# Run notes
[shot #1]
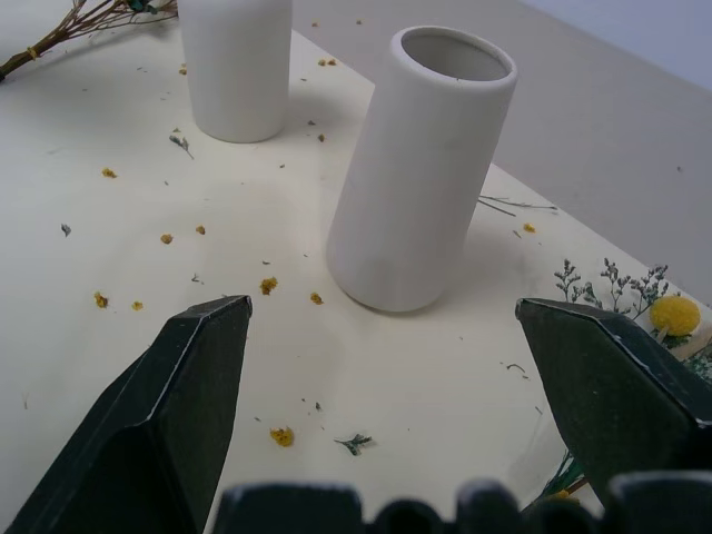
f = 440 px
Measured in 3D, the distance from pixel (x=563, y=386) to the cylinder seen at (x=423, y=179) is 5.0 in.
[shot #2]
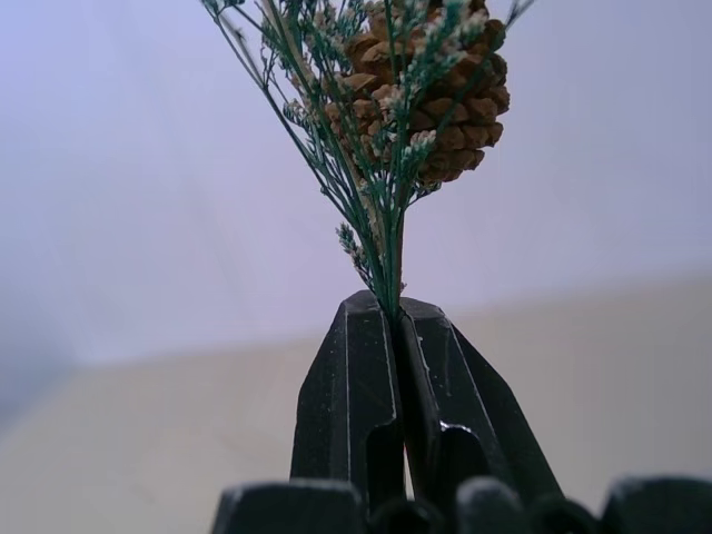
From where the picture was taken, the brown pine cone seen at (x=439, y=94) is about 3.6 in away.
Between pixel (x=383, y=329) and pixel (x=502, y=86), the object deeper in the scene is pixel (x=502, y=86).
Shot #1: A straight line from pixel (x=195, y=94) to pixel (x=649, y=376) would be 13.2 in long.
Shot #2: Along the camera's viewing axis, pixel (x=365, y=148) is 3.6 in out.
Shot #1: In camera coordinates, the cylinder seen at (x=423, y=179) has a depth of 7.7 in.
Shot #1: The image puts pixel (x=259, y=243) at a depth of 11.0 in.
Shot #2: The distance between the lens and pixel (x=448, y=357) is 2.7 in.
